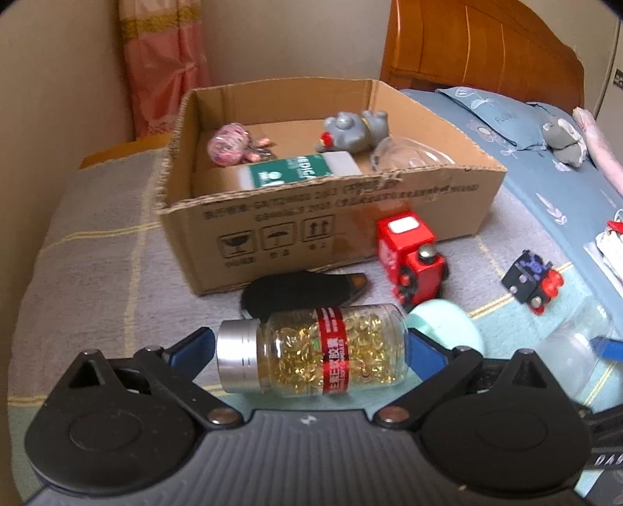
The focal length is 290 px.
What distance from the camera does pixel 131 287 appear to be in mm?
187

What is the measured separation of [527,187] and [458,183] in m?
0.60

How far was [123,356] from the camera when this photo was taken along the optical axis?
0.15 metres

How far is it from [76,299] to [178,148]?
143 millimetres

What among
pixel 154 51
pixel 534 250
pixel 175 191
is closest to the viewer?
pixel 175 191

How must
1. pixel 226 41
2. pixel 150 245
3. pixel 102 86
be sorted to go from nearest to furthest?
pixel 150 245 → pixel 102 86 → pixel 226 41

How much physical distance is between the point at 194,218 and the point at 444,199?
0.536ft

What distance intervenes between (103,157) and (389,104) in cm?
39.1

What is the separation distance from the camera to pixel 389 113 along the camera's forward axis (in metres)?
0.33

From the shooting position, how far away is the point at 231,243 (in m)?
0.16

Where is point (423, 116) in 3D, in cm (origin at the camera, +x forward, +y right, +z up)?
(27.0, 12.5, 15.8)

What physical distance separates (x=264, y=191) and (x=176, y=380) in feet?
0.32

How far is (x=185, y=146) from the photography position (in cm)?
21.7

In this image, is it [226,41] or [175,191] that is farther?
[226,41]

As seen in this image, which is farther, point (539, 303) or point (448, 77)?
point (448, 77)

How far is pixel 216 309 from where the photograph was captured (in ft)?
0.60

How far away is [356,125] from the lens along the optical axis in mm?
253

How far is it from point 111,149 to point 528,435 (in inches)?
18.76

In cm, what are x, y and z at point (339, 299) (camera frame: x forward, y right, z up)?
(18.1, 1.9, -2.4)

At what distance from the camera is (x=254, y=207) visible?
146 mm

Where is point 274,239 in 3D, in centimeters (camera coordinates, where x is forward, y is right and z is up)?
(16.9, -2.0, 1.3)

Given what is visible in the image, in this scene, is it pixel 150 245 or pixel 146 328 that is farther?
pixel 150 245

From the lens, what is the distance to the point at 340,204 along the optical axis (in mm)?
163
